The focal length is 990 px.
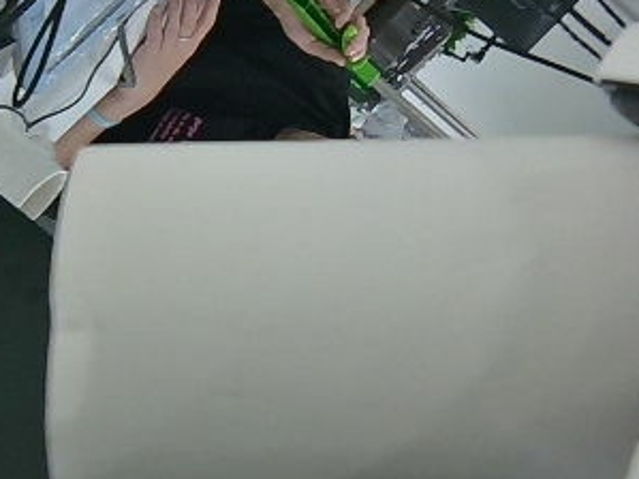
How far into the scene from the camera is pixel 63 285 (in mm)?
112

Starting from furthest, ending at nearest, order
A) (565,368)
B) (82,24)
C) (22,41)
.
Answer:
(82,24)
(22,41)
(565,368)

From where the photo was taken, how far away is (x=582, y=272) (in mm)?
107

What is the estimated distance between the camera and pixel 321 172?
117 mm

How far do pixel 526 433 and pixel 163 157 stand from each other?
53 mm

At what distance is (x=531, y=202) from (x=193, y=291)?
0.129 feet

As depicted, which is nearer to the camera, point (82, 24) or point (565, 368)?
point (565, 368)

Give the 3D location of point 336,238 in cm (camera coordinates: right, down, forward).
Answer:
(0.2, 0.0, 11.1)

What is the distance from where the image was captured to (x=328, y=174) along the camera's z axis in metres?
0.12

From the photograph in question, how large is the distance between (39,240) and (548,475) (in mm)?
565

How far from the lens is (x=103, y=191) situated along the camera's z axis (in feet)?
0.39

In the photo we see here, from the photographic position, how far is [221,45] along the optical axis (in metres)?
1.45

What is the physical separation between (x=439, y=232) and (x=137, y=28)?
3.462 ft

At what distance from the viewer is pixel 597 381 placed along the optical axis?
0.10m

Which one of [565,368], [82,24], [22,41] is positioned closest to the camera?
[565,368]

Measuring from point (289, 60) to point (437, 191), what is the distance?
137.5cm

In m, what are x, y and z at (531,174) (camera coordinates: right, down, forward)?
(0.024, -0.008, 0.115)

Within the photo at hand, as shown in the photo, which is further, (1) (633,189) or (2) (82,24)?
(2) (82,24)

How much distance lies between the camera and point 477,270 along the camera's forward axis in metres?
0.11

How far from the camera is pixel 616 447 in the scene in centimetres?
10.6

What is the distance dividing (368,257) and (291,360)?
14mm

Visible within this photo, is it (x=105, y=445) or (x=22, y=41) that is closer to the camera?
(x=105, y=445)

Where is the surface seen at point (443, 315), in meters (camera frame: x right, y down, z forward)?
(0.013, 0.008, 0.106)
